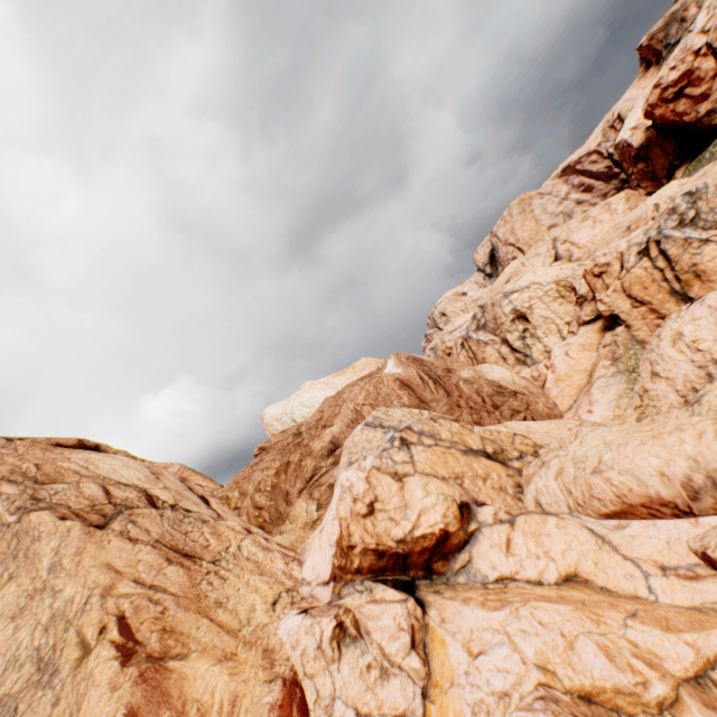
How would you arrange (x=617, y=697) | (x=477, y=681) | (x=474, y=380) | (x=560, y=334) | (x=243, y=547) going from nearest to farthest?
(x=617, y=697)
(x=477, y=681)
(x=243, y=547)
(x=474, y=380)
(x=560, y=334)

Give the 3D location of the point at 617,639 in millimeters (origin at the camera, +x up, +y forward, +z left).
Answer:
(-5749, 7344, -5313)

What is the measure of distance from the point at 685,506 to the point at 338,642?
31.2ft

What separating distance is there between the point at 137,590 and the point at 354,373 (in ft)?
89.4

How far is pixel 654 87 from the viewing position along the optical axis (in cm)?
5134

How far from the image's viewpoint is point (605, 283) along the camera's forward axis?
29.1 m

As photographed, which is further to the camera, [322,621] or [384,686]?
[322,621]

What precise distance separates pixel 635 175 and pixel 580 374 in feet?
183

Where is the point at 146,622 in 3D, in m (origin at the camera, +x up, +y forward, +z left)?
(-6.61, 8.98, 5.32)

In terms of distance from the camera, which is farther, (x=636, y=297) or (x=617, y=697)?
(x=636, y=297)

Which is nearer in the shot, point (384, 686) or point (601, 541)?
point (384, 686)

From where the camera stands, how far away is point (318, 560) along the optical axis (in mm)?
13320

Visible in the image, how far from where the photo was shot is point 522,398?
25422mm

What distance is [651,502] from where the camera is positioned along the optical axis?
9273mm

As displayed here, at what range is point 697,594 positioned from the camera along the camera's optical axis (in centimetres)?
795

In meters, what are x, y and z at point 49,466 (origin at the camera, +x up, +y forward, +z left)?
(-4.48, 14.86, 12.79)

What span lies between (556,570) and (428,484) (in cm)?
425

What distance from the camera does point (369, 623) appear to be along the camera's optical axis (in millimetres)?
9805

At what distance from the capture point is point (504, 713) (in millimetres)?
6969

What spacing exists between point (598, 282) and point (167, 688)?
35404 mm

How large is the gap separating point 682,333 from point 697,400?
2453 mm

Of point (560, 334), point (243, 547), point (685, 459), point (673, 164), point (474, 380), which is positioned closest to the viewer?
point (685, 459)

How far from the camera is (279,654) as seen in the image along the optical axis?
9875 millimetres
